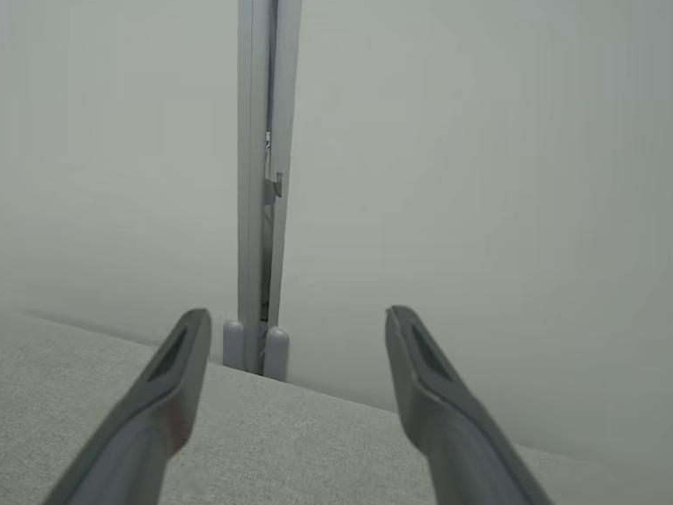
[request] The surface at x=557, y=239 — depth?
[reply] 553 millimetres or so.
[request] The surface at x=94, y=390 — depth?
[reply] 371 millimetres or so.
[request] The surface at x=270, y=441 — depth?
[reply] 350 millimetres or so.
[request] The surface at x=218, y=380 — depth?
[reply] 423 millimetres or so.
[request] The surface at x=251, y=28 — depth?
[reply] 547 millimetres or so.
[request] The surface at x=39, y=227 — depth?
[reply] 735 millimetres or so.
